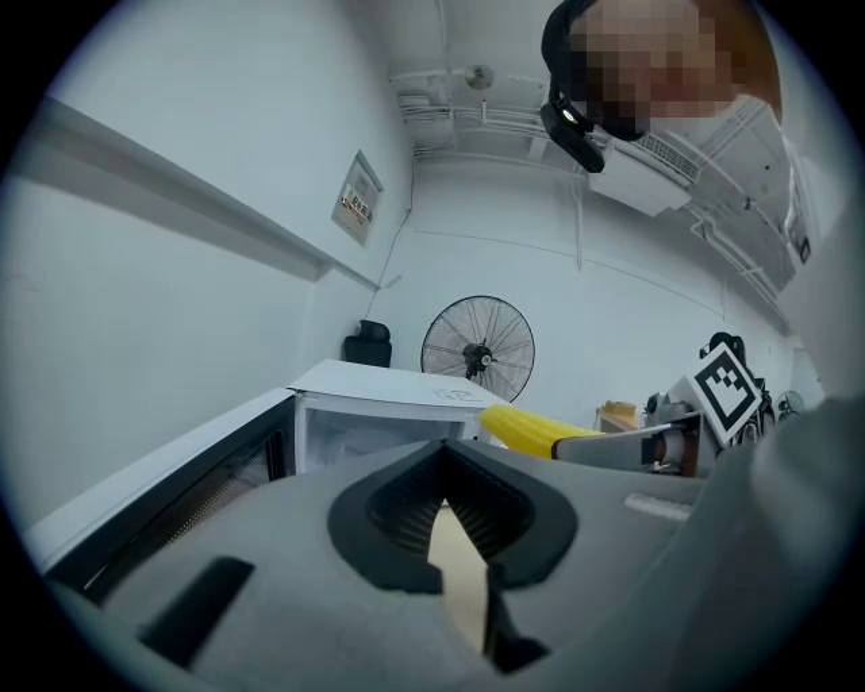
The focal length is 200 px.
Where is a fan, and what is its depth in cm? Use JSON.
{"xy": [481, 339], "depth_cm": 129.1}
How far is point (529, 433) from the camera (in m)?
0.157
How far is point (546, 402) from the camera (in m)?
1.661
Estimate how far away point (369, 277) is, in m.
1.560
